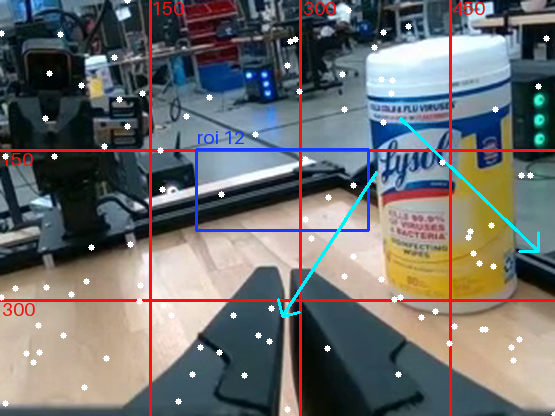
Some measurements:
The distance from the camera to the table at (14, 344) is 0.530 m.
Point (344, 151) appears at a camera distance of 3.936 m.
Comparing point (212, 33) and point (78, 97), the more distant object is point (212, 33).
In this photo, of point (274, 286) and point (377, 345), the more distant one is point (274, 286).
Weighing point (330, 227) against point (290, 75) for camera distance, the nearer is point (330, 227).
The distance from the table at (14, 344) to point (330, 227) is 0.376 m.
